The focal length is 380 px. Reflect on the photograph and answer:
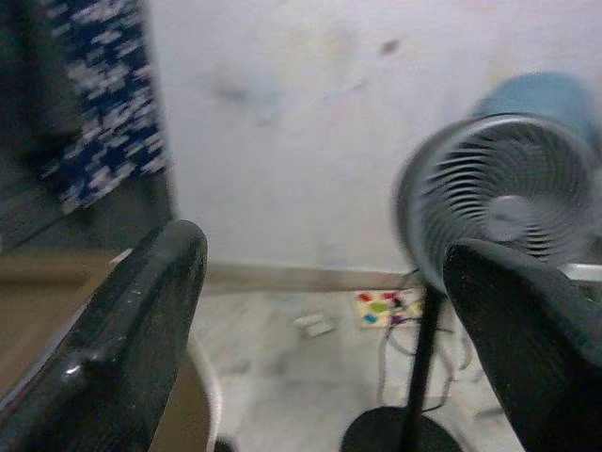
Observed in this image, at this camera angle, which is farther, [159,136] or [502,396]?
[159,136]

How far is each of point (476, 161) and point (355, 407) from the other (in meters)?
0.730

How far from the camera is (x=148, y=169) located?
3.485ft

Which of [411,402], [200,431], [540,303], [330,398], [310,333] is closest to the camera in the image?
[540,303]

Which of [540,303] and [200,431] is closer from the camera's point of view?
[540,303]

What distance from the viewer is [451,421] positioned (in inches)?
36.98

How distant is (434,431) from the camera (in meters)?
0.891

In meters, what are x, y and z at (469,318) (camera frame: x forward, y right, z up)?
(0.092, 0.040, -0.022)

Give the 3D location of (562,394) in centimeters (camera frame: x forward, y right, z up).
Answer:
(6.1, 4.1, -2.7)

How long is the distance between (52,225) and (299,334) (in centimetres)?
73.8

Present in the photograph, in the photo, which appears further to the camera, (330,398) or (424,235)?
(330,398)

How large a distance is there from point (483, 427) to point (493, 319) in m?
1.043

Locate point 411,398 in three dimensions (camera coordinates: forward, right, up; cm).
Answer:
(76.8, 21.5, -34.7)

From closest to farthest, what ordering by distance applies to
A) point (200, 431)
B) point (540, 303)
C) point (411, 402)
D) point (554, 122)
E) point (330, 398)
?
point (540, 303), point (200, 431), point (554, 122), point (411, 402), point (330, 398)

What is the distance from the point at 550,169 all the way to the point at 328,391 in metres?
0.769

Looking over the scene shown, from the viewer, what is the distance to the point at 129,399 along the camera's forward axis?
0.061 metres

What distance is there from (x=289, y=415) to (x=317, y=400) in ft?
0.270

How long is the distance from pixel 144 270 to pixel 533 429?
0.248ft

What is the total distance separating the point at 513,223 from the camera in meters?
0.496

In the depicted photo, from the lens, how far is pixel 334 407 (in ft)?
3.174

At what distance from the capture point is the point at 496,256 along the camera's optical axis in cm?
8.2

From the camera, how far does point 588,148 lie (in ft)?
1.597

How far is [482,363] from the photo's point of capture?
8.7cm
